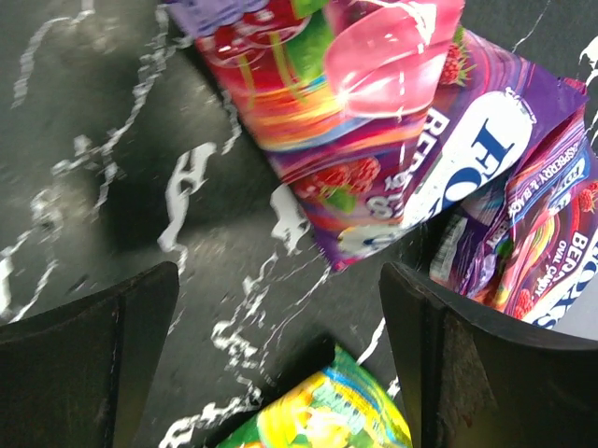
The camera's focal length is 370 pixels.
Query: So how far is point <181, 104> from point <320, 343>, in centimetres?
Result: 15.4
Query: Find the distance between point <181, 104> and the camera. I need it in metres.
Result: 0.147
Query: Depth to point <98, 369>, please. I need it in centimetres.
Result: 8.6
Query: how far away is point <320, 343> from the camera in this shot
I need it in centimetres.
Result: 22.2
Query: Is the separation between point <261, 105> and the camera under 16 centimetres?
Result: Yes
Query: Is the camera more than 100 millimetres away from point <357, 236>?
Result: Yes
